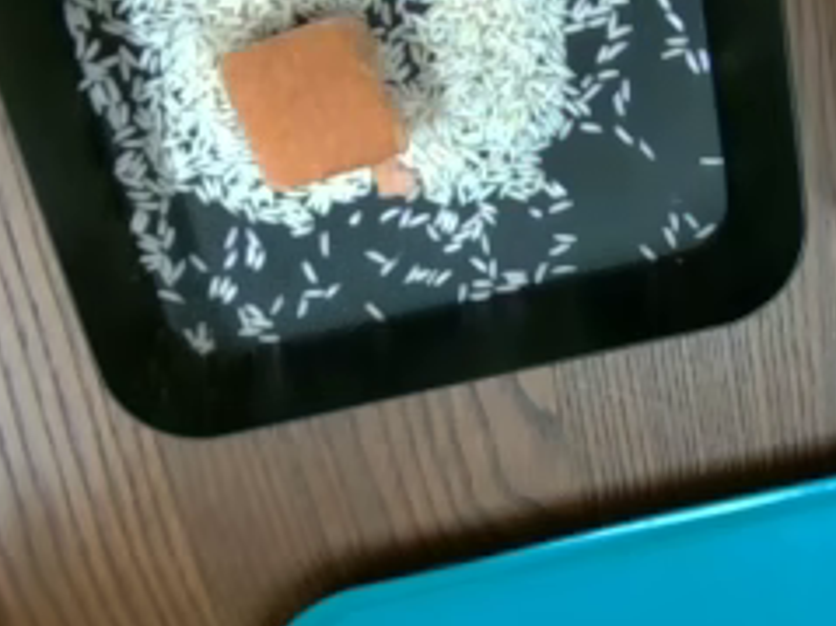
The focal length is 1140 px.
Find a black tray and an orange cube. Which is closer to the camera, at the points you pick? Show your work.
Black tray: pixel (204, 396), depth ≈ 32.5 cm
Orange cube: pixel (302, 82), depth ≈ 28.2 cm
Depths: 28.2 < 32.5
Closer to the camera: orange cube
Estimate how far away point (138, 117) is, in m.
0.302
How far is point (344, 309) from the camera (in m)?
0.328
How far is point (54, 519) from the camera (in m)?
0.346
